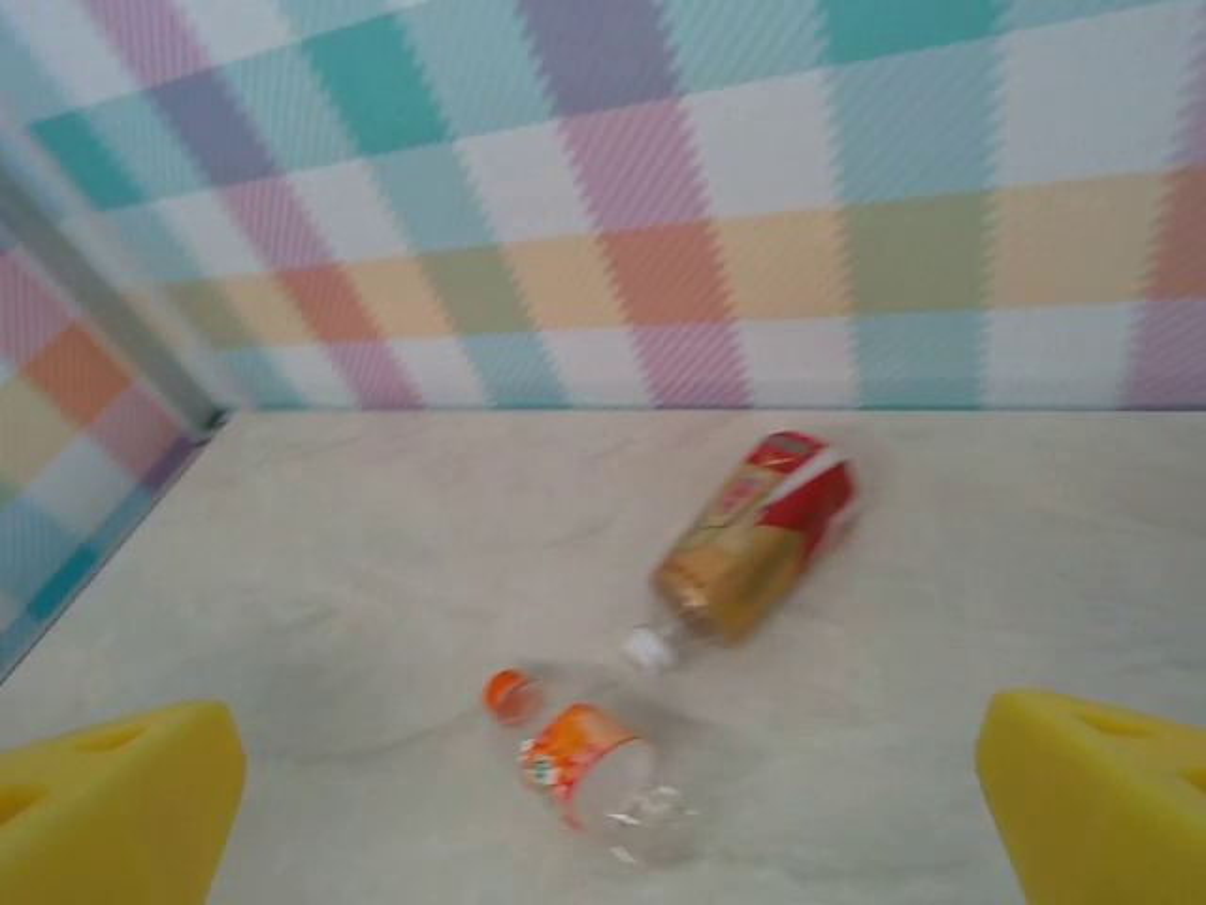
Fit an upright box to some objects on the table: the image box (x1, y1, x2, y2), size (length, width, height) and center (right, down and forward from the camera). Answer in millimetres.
- clear plastic bottle: [482, 669, 697, 865], [144, 59, 57], [-15, 171, 422] mm
- clear plastic bottle: [622, 432, 857, 673], [181, 68, 67], [87, 71, 471] mm

